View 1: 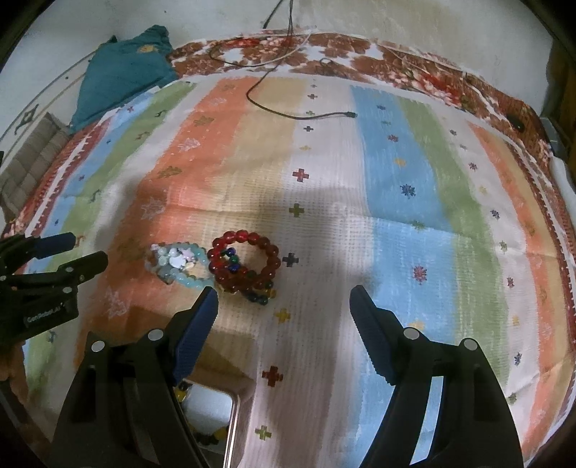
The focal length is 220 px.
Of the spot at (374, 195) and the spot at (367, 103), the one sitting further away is the spot at (367, 103).
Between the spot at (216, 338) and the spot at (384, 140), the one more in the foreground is the spot at (216, 338).
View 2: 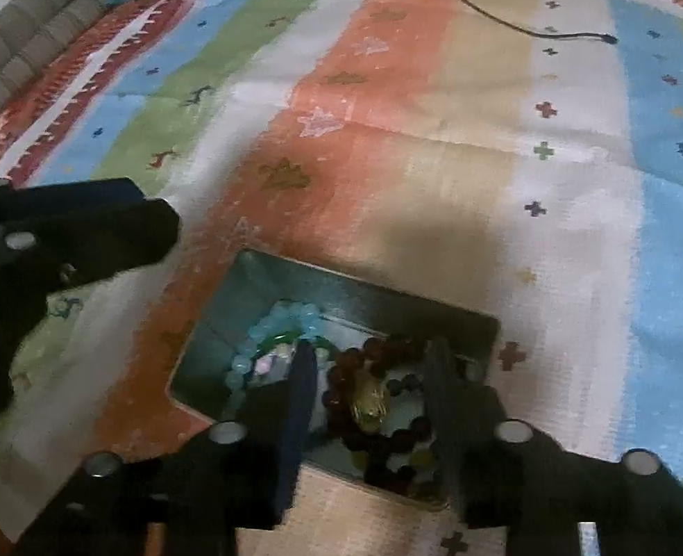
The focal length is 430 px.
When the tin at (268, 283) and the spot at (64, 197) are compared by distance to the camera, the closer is the spot at (64, 197).
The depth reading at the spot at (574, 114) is 31.4 centimeters.
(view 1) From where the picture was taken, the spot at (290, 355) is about 17.2 centimeters away.
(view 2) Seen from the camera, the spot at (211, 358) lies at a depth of 21.9 centimeters.
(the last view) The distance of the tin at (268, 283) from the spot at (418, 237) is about 10.7 centimeters.
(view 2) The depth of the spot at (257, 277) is 24.0 centimeters.
